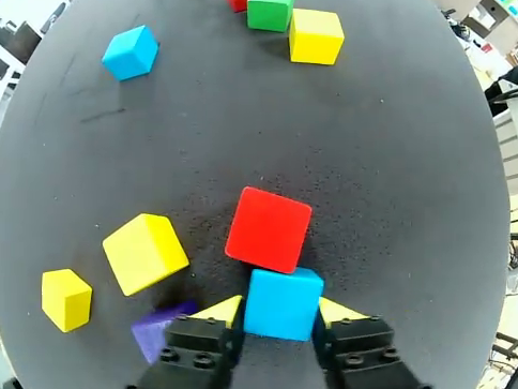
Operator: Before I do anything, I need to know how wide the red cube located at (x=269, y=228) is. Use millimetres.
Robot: Close to 31 mm.
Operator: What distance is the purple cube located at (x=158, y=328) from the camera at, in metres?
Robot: I'd say 0.085 m.
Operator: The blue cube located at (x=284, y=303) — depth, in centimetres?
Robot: I'd estimate 9.0 cm.
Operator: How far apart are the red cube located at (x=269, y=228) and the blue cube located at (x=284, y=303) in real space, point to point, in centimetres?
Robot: Best guess: 3.2 cm.
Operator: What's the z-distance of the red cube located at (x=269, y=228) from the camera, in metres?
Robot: I'd say 0.091 m.
